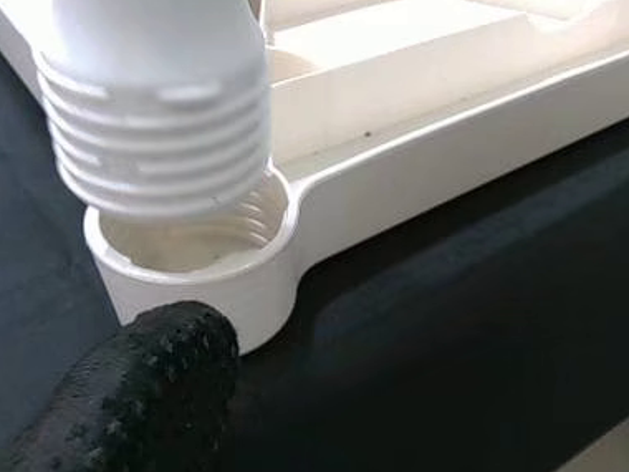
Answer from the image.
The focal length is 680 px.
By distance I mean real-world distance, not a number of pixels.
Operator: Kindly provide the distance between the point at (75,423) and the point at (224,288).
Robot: 4 inches
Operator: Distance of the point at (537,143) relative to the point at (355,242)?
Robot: 3 inches
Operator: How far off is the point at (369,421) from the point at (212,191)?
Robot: 4 inches
